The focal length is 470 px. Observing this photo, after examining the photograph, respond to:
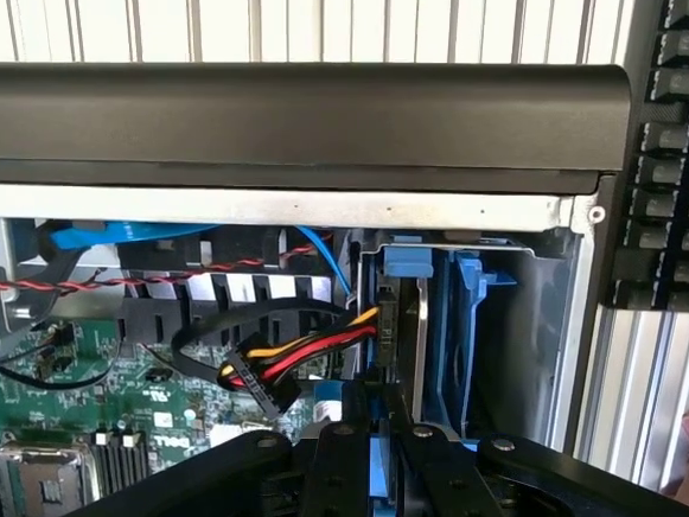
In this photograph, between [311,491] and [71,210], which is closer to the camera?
[311,491]

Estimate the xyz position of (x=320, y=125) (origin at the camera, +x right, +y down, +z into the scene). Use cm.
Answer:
(-0.7, -3.9, 13.8)

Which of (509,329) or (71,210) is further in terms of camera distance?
(509,329)

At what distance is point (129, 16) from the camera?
0.984ft

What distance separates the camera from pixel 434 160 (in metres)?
0.14

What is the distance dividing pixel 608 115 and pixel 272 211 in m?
0.10

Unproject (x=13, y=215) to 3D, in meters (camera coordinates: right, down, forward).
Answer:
(-0.110, -0.014, 0.152)

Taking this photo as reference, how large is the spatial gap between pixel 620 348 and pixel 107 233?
333 mm

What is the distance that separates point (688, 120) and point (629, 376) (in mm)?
178

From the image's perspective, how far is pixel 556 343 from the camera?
0.543 feet

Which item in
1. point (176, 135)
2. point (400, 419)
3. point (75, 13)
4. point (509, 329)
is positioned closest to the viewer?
point (400, 419)

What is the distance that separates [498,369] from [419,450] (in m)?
0.14

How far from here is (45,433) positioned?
35.0 cm

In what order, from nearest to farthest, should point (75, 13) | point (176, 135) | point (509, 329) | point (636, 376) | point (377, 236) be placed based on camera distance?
point (176, 135) → point (377, 236) → point (509, 329) → point (75, 13) → point (636, 376)

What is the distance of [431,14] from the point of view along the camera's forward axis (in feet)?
0.96

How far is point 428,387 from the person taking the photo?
0.21 meters

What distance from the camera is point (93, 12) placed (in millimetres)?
300

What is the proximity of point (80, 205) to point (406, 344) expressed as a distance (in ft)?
0.40

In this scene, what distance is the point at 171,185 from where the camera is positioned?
5.78 inches

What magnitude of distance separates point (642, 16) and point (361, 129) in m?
0.25

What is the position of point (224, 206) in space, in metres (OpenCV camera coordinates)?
(-0.038, -0.016, 0.146)

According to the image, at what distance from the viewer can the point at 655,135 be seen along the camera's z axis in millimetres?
265

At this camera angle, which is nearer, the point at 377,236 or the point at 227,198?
the point at 227,198
